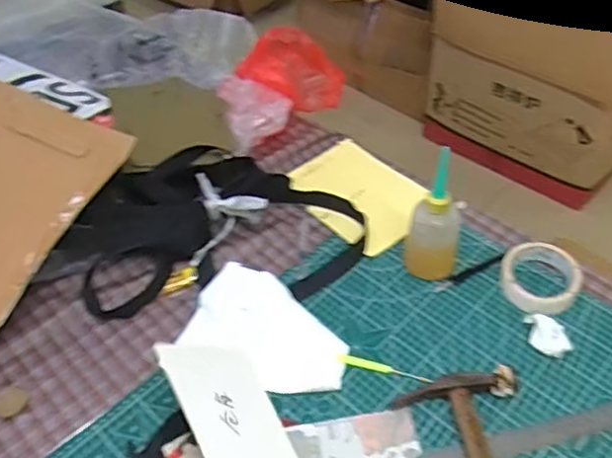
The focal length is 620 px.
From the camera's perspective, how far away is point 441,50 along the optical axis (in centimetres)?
200.3

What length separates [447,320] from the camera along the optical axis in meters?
0.735

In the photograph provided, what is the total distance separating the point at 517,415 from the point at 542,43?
1.395 m

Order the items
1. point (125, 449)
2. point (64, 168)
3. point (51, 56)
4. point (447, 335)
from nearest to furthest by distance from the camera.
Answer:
point (125, 449), point (447, 335), point (64, 168), point (51, 56)

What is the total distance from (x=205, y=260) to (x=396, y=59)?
169.7 cm

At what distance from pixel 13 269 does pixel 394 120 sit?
1.786m

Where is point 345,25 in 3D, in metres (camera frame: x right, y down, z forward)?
(0.149, -0.768, 2.336)

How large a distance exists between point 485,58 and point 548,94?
22.4 cm

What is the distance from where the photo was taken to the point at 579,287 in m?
0.746

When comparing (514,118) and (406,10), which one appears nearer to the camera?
(514,118)

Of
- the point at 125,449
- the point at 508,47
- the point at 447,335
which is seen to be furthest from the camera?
the point at 508,47

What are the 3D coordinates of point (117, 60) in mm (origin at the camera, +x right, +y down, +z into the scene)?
(-367, -328, 1215)

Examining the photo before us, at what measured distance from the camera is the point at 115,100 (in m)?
1.024

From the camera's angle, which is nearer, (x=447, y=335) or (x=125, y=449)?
(x=125, y=449)

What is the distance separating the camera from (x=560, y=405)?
0.649m

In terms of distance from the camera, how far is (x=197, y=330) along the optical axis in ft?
2.423

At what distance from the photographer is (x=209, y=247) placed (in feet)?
2.726

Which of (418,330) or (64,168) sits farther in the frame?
(64,168)

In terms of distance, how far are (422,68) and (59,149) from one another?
5.559 ft

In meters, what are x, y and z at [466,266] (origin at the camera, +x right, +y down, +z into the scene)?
(0.206, 0.048, 0.795)

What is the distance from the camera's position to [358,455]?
2.033 feet

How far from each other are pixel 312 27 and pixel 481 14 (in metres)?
0.778

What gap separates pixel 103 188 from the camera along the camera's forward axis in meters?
0.808
